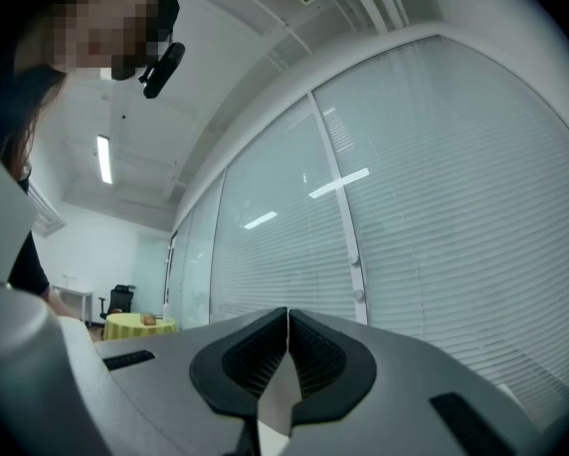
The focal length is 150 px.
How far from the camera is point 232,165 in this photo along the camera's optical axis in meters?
1.450

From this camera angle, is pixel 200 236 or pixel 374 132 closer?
pixel 374 132

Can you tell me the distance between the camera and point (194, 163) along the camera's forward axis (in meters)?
2.817

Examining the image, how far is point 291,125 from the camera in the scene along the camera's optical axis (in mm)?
926

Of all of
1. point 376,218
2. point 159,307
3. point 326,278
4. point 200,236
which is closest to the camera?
point 376,218

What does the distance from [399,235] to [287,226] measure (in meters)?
0.449

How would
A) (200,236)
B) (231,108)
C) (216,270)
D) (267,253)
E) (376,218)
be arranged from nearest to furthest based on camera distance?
(376,218) → (267,253) → (216,270) → (200,236) → (231,108)

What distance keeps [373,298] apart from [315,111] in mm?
1036

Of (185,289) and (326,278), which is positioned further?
(185,289)

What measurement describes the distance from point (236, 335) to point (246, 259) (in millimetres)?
806

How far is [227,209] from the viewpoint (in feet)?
3.955

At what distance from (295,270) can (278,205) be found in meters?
0.352

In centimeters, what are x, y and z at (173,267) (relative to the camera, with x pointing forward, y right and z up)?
(243.5, -210.0, -73.0)

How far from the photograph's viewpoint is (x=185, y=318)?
138.4 centimetres

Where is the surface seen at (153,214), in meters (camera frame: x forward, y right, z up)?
(3.354, -3.548, 0.382)

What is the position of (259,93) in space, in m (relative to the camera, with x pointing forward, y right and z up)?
(1.777, -0.382, 1.983)

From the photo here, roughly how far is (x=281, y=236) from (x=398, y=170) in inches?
21.46

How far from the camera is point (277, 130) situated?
3.437 feet

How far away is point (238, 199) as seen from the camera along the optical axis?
1.113 m

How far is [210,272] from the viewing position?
1125mm

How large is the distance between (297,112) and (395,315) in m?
1.265

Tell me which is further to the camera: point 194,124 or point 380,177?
point 194,124

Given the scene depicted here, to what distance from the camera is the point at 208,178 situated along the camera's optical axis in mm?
1941
